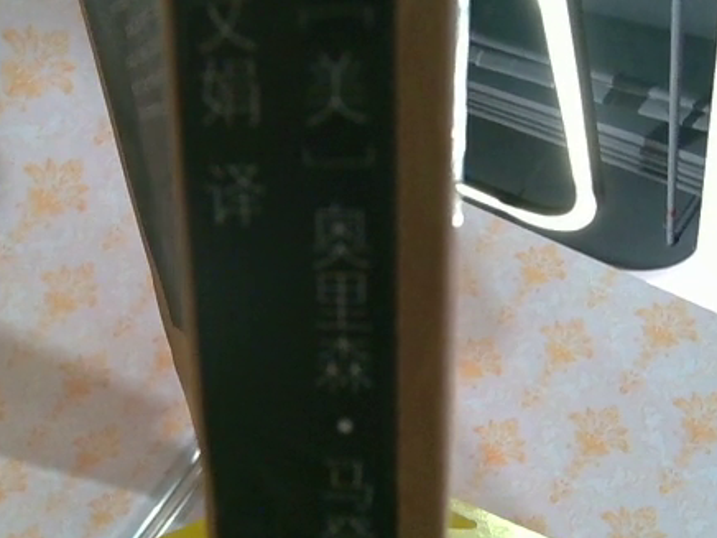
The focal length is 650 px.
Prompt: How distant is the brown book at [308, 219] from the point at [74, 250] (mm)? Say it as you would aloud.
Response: Five hundred thirty-four millimetres.

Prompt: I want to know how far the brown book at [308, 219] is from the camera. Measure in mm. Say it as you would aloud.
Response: Forty-eight millimetres.

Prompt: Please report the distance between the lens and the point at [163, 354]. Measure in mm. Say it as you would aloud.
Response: Six hundred fifty millimetres.

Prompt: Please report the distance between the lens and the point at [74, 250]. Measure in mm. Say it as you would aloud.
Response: Five hundred twenty-nine millimetres.

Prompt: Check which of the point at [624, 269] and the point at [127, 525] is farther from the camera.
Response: The point at [624, 269].

